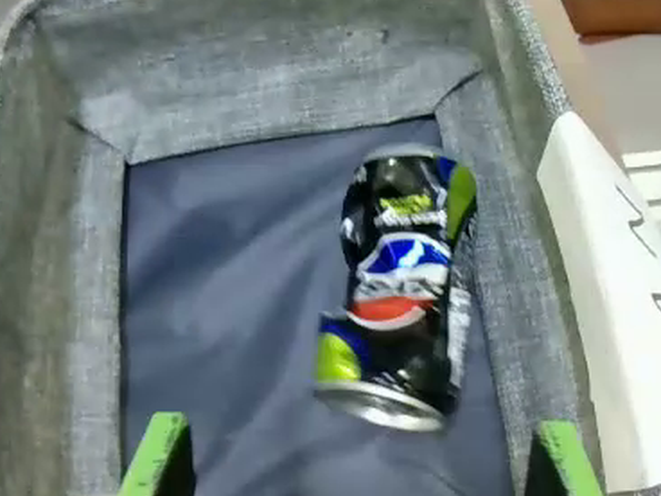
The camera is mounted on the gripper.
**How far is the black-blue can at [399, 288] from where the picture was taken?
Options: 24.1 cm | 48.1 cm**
24.1 cm

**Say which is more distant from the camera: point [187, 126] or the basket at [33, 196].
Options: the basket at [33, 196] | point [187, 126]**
point [187, 126]

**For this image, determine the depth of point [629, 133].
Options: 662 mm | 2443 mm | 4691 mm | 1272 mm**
1272 mm

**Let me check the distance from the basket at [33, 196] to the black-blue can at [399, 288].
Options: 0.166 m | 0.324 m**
0.166 m

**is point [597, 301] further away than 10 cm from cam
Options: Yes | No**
Yes

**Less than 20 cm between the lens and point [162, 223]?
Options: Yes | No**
No

